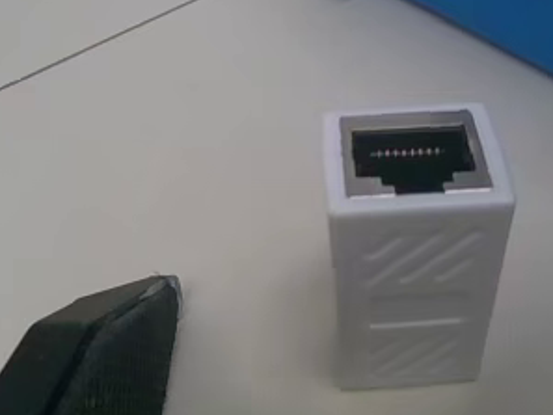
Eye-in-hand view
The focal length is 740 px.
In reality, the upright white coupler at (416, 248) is 1.9 cm wide.
